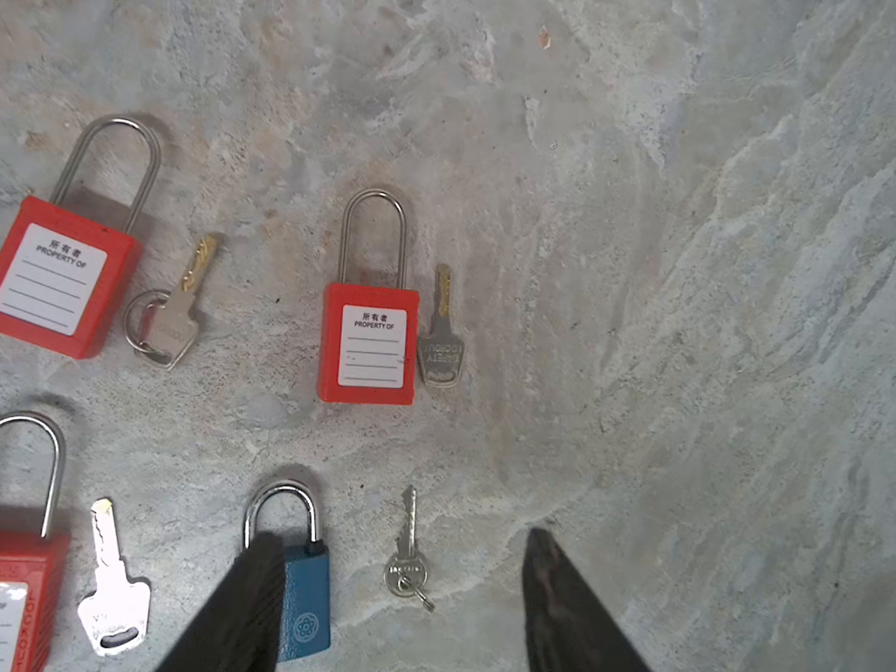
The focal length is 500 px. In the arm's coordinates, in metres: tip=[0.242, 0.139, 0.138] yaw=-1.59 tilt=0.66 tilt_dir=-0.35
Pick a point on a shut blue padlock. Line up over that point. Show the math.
Shut blue padlock: at (309, 605)
Going straight down, the gripper lands at: (311, 447)
Error right in the image ≈ -0.001 m
Error up in the image ≈ -0.055 m
Image right, in the arm's axes = (cos(yaw), sin(yaw)) = (cos(-1.59), sin(-1.59)) = (-0.019, -1.000)
Image up, in the arm's axes = (-sin(yaw), cos(yaw)) = (1.000, -0.019)
Move = error right · image right + error up · image up = -0.001 · (-0.019, -1.000) + (-0.055) · (1.000, -0.019) = (-0.055, 0.002) m
Goal = tip + move = (0.242, 0.139) + (-0.055, 0.002) = (0.187, 0.141) m
Distance to move = √((-0.055)² + 0.002²) = 0.055 m
Already lined up (within 0.02 m)? 0.055 ≥ 0.02, so no
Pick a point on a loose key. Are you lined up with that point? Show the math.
Loose key: at (407, 567)
Going straight down, the gripper lands at: (311, 447)
Error right in the image ≈ 0.043 m
Error up in the image ≈ -0.050 m
Image right, in the arm's axes = (cos(yaw), sin(yaw)) = (cos(-1.59), sin(-1.59)) = (-0.019, -1.000)
Image up, in the arm's axes = (-sin(yaw), cos(yaw)) = (1.000, -0.019)
Move = error right · image right + error up · image up = 0.043 · (-0.019, -1.000) + (-0.050) · (1.000, -0.019) = (-0.051, -0.042) m
Goal = tip + move = (0.242, 0.139) + (-0.051, -0.042) = (0.191, 0.097) m
Distance to move = √((-0.051)² + (-0.042)²) = 0.066 m
Lined up (within 0.02 m)? 0.066 ≥ 0.02, so no
